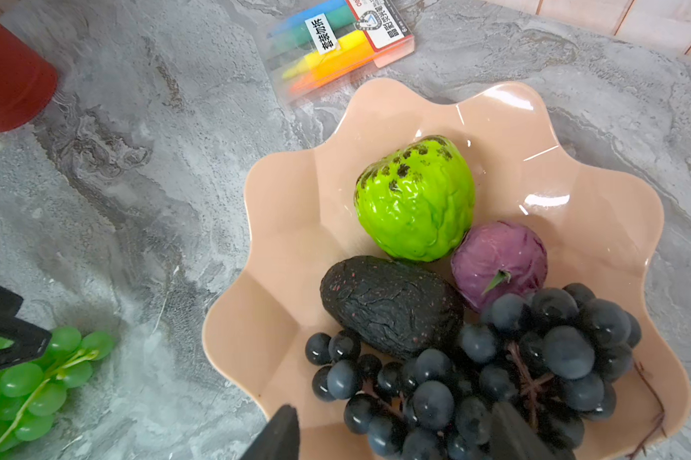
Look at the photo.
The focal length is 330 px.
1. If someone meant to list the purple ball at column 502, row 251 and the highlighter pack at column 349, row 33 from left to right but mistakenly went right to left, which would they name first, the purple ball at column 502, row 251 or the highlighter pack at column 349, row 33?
the purple ball
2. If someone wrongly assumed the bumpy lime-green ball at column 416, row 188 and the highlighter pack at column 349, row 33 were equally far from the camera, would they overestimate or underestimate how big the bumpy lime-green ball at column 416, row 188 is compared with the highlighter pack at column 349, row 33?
overestimate
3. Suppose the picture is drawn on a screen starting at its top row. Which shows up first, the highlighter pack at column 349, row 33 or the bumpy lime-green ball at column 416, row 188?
the highlighter pack
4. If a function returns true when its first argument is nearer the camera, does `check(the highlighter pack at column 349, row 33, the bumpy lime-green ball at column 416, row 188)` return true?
no
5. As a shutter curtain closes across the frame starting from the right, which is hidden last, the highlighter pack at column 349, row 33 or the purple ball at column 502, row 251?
the highlighter pack
